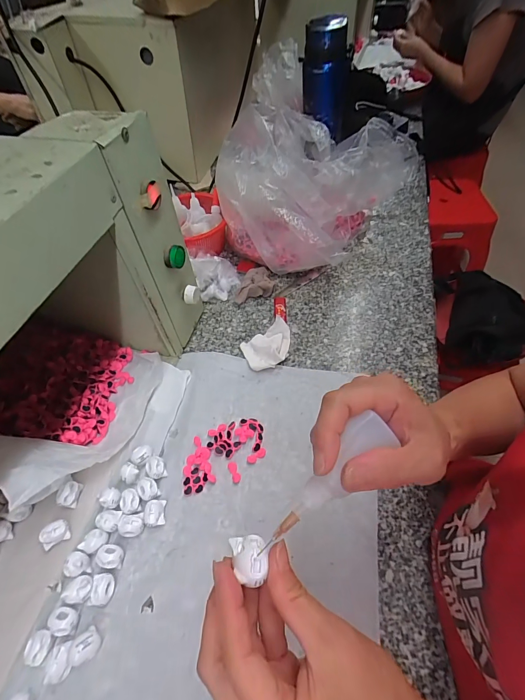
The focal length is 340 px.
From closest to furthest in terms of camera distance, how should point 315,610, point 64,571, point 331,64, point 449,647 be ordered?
point 315,610 → point 449,647 → point 64,571 → point 331,64

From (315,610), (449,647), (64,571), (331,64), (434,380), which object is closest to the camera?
(315,610)

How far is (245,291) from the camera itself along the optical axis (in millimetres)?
564

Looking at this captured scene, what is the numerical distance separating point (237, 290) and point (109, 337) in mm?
211

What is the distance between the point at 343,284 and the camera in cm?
58.1

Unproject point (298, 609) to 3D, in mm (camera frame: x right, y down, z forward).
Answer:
(19, 136, 181)

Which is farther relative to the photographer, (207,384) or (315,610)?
(207,384)

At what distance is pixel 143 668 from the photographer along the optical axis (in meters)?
0.30

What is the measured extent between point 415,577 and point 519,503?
0.605ft

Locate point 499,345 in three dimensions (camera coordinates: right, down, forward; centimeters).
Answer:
(47.6, -0.9, 69.1)

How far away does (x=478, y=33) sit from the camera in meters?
0.98

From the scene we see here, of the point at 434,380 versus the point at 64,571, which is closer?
the point at 64,571

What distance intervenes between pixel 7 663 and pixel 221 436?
0.27m

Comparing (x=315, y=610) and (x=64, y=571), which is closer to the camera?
(x=315, y=610)

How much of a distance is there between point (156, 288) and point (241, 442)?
211mm

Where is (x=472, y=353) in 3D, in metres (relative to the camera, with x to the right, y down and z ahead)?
(0.419, 0.007, 0.689)

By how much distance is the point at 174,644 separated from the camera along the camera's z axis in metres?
0.30

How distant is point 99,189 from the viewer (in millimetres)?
300

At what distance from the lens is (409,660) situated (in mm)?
295

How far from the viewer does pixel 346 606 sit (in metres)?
0.32

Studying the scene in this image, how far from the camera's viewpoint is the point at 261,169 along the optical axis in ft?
1.68

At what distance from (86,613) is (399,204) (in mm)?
802

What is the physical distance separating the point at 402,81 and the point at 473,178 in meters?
0.48
